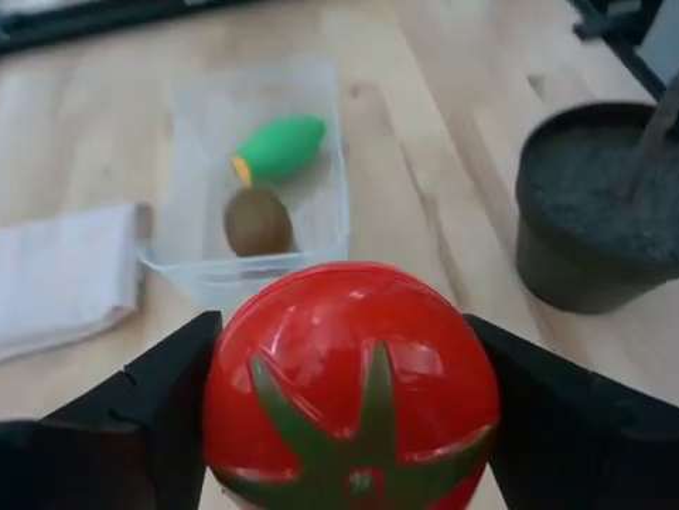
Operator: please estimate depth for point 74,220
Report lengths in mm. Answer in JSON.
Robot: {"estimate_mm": 385}
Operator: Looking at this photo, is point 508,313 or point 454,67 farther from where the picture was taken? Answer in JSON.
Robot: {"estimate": "point 454,67"}
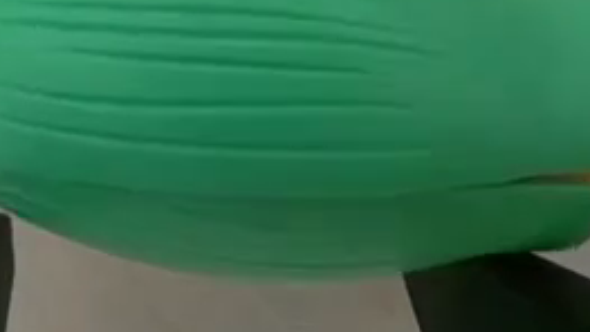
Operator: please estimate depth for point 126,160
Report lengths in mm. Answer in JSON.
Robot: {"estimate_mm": 74}
